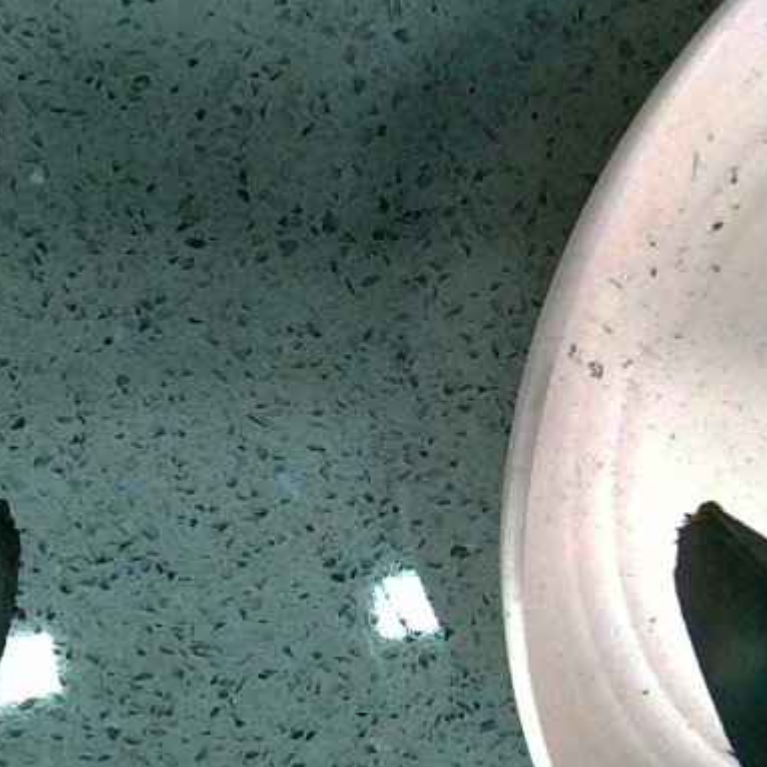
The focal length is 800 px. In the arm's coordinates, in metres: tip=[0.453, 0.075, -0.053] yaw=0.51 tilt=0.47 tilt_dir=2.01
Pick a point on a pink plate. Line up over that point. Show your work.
Pink plate: at (753, 393)
Spot straight below the gripper: (314, 476)
Offset right in the image: about 0.078 m
Offset up in the image: about 0.016 m
Image right, in the arm's axes = (cos(yaw), sin(yaw)) = (cos(0.51), sin(0.51)) = (0.873, 0.488)
Image up, in the arm's axes = (-sin(yaw), cos(yaw)) = (-0.488, 0.873)
Move = offset right * image right + offset up * image up = 0.078 * (0.873, 0.488) + 0.016 * (-0.488, 0.873) = (0.060, 0.052) m
Target = tip + move = (0.453, 0.075) + (0.060, 0.052) = (0.513, 0.127) m
Distance to move = sqrt(0.060^2 + 0.052^2) = 0.079 m
Lined up to begin with (within 0.02 m)? 0.079 >= 0.02, so no
